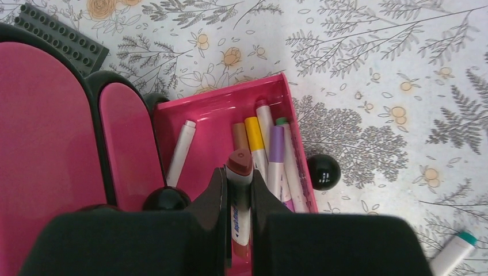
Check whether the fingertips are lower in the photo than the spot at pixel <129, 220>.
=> no
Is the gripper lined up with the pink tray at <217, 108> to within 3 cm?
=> no
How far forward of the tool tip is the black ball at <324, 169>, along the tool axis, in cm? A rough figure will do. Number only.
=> 3
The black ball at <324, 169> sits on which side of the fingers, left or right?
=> right
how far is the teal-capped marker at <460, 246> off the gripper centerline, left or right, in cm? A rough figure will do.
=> right: 3
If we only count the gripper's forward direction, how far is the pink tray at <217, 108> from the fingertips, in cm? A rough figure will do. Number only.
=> 9
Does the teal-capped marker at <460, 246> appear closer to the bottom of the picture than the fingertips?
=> yes
